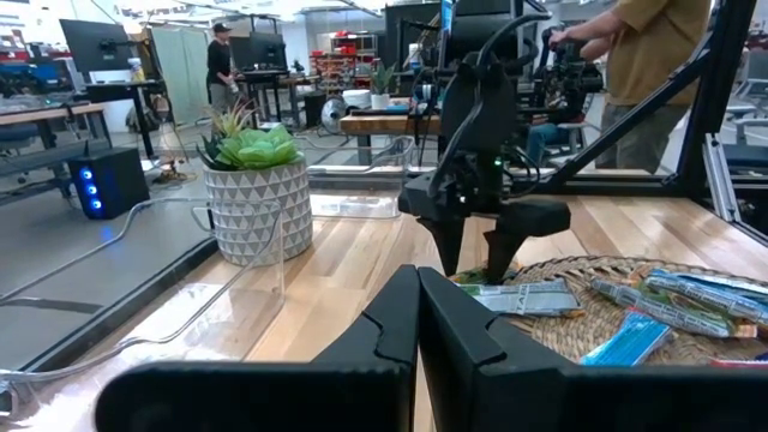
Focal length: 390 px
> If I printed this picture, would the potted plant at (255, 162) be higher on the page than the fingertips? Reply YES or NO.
YES
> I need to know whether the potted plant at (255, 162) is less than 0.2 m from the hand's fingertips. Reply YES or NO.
NO
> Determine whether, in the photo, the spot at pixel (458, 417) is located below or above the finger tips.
below
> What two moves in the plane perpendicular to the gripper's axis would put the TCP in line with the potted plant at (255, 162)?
0.168 m left / 0.039 m down
